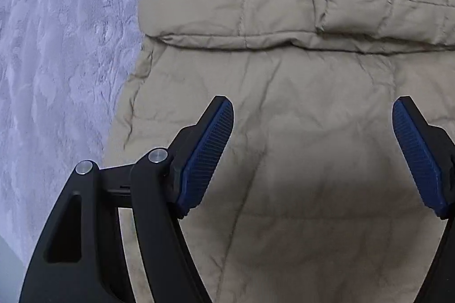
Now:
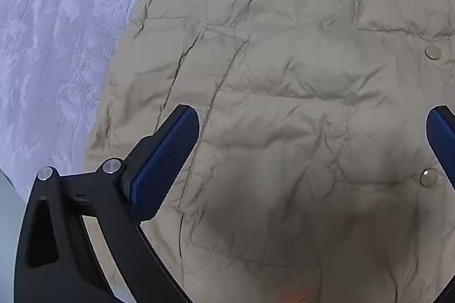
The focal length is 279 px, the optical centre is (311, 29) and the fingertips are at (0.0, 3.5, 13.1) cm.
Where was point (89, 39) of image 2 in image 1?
[72, 129]
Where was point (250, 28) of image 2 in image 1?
[266, 135]
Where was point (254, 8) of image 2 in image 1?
[268, 109]
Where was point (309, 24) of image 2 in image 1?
[341, 129]
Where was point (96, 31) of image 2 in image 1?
[78, 121]
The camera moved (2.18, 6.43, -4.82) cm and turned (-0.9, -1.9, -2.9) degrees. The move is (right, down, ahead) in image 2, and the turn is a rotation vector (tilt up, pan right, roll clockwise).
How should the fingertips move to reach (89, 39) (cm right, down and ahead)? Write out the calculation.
Match in image 1: (72, 129)
Lens distortion: too large to triangulate
Depth by eye ≈ 21.9 cm
Right of the camera ≈ -22.9 cm
Down from the camera ≈ 1.0 cm
From the fingertips = (right, down, depth) - fingertips = (-22.9, 1.0, 21.9) - (0.0, 3.5, 13.1) = (-22.9, -2.5, 8.8) cm
Between the fingers? no
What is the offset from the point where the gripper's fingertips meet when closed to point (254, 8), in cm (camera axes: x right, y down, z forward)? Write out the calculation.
Match in image 1: (268, 109)
Lens distortion: small
Without the rotation = (268, 109) rotated by (0.9, 1.9, 2.9) degrees = (274, 102)
Shift in y = 102 - 8 = 94 px
Pixels from centre = 102 - 29 = 73 px
Depth = (focal length · move down - pixels from centre · move ahead) / shift = (279 · 6.43 - 73 · (-4.82)) / 94 = (1793.97 - (-351.86)) / 94 = 2145.83 / 94 = 22.8 cm
Right of the camera = (x - centre x) · depth / focal length = (254 - 311) · 22.8 / 279 = -4.7 cm
Down from the camera = (y - centre y) · depth / focal length = (8 - 29) · 22.8 / 279 = -1.7 cm
From the fingertips = (right, down, depth) - fingertips = (-4.7, -1.7, 22.8) - (0.0, 3.5, 13.1) = (-4.7, -5.2, 9.7) cm
Between the fingers? no
